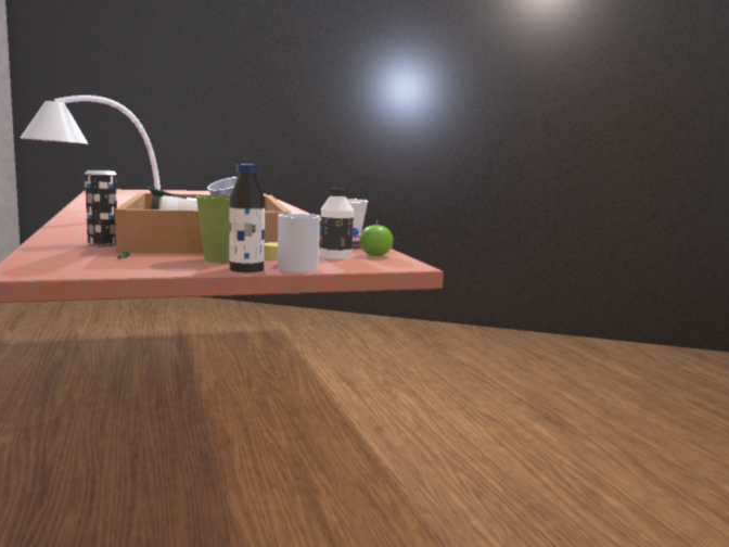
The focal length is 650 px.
<question>What is the range offset of the can at 101,207 behind the mug at 298,242? No need to be exact.</question>
<answer>6 inches.</answer>
<question>What depth would a depth sensor at the camera report for the bottle at 246,223? No need to be exact.</question>
<answer>39 inches.</answer>
<question>What distance is there between the bottle at 246,223 and the mug at 298,242? No need to be exact.</question>
<answer>3 inches.</answer>
<question>Tell me which of the spot at pixel 309,420 and the spot at pixel 112,245 sits nearer to the lens.</question>
<answer>The spot at pixel 112,245.</answer>
<question>At what distance from the camera does the spot at pixel 407,382 appear? No need to be exact.</question>
<answer>106 inches.</answer>
<question>the spot at pixel 272,231 or the spot at pixel 348,523 nearer to camera</question>
<answer>The spot at pixel 272,231.</answer>
